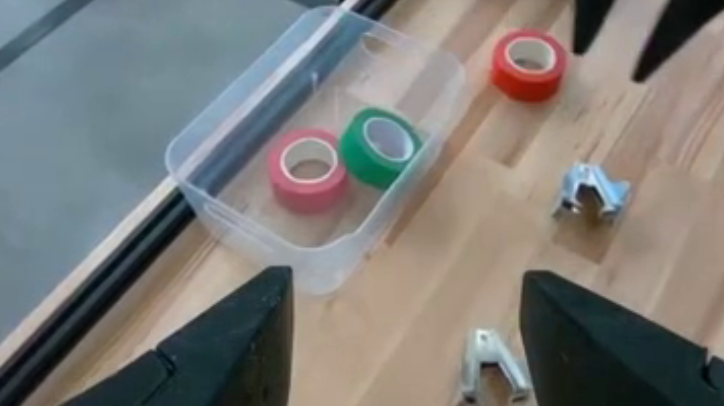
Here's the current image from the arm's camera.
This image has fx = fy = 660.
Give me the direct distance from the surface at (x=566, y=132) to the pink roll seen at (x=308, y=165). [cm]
21.6 centimetres.
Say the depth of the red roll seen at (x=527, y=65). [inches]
22.7 inches.
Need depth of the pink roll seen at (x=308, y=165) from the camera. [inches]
20.1 inches.
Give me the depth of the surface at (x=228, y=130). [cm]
50.5 centimetres.
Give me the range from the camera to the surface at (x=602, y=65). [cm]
59.1 centimetres.
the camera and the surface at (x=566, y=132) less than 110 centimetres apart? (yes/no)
Yes.
